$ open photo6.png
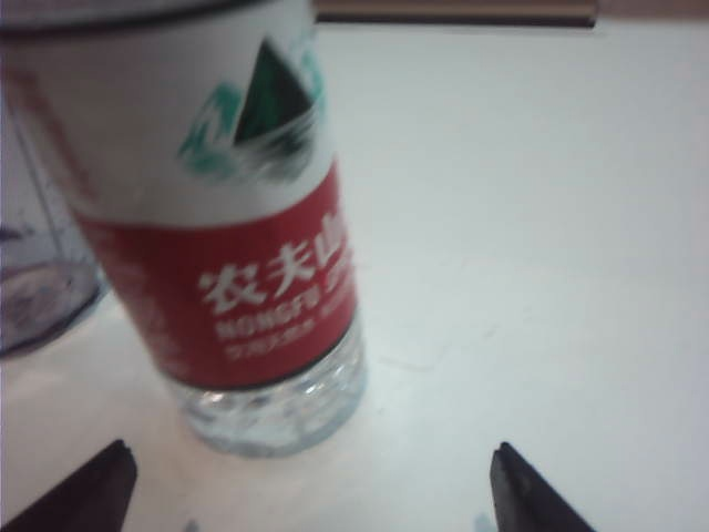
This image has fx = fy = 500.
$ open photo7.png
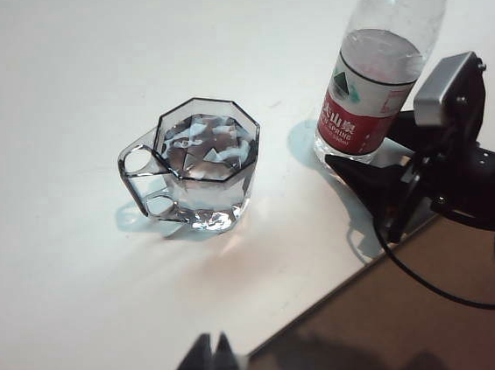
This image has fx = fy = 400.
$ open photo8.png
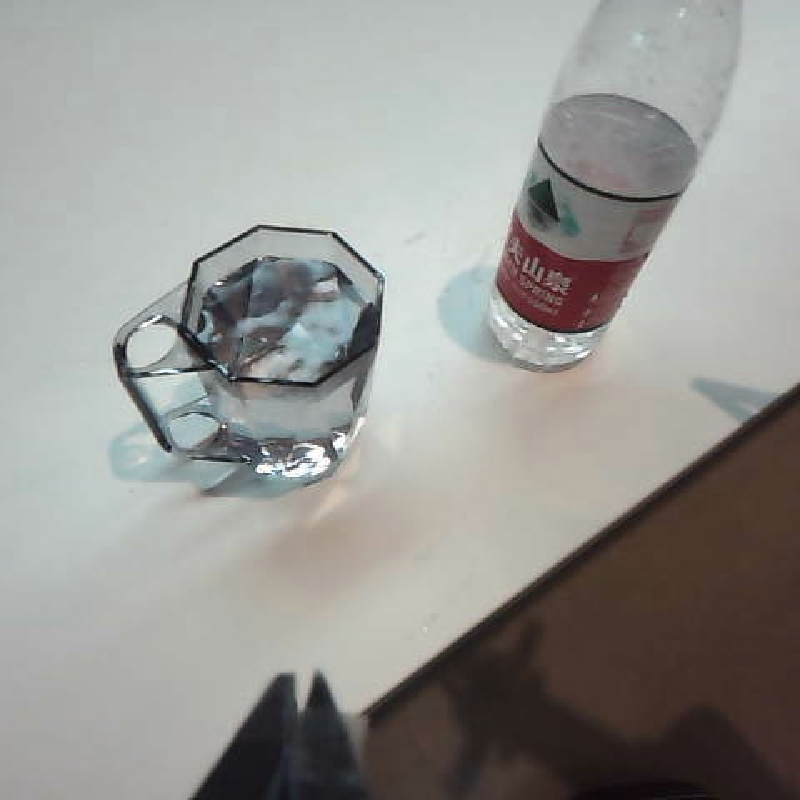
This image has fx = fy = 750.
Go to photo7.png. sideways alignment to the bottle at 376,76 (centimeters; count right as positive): 10
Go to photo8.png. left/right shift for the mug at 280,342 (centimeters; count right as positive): -3
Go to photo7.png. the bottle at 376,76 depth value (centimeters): 30
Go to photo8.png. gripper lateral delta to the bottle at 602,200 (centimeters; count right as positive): 10
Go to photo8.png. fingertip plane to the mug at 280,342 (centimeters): 22
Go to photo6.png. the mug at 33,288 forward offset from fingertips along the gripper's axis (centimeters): 9
